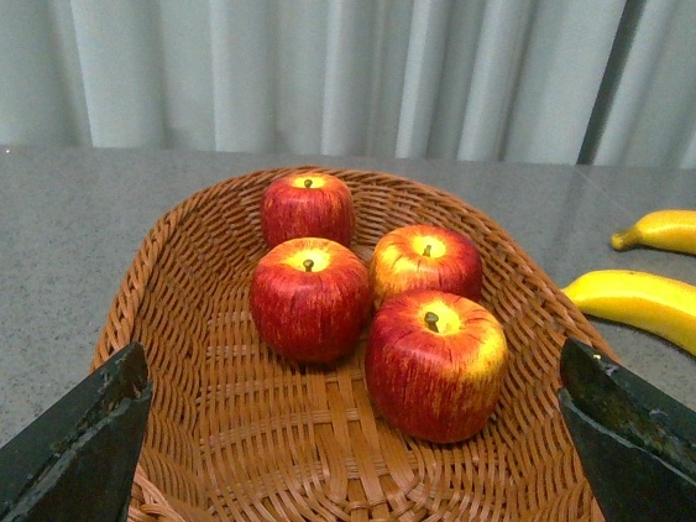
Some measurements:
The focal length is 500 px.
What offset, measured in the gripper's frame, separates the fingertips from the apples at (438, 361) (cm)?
right 5.2cm, down 8.4cm, forward 8.4cm
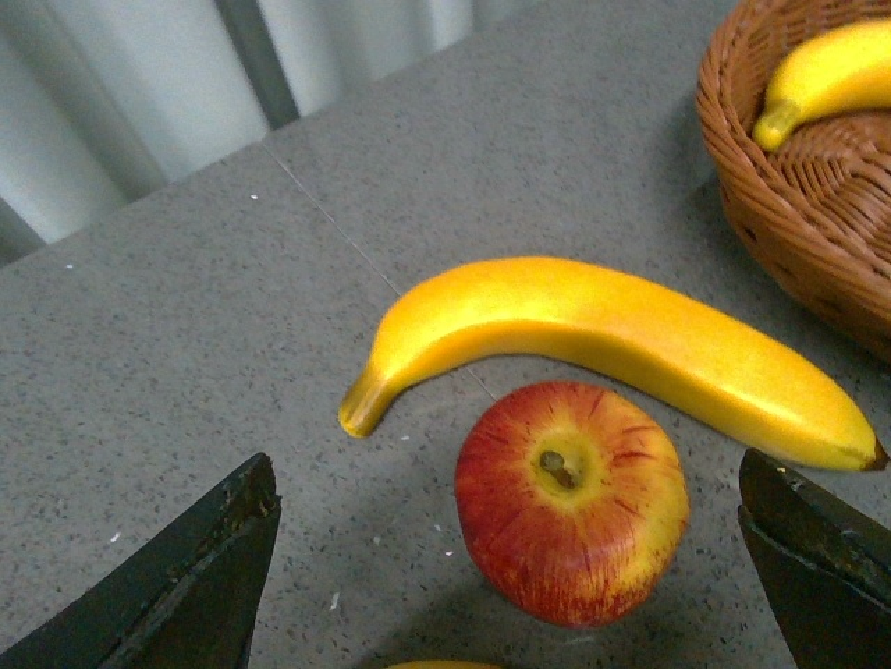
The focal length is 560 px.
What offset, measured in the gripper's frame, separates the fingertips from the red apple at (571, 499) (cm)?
right 2.5cm, down 4.1cm, forward 3.1cm
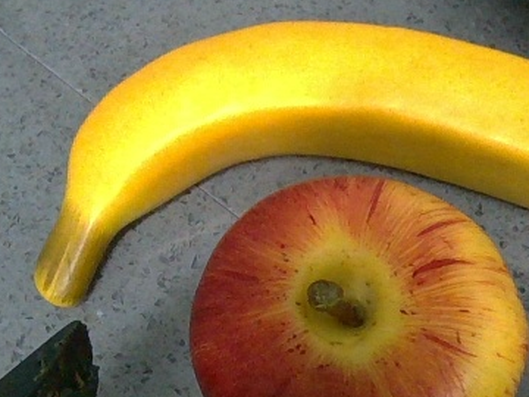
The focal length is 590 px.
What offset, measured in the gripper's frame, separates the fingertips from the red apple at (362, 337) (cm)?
right 0.7cm, down 0.4cm, forward 0.2cm
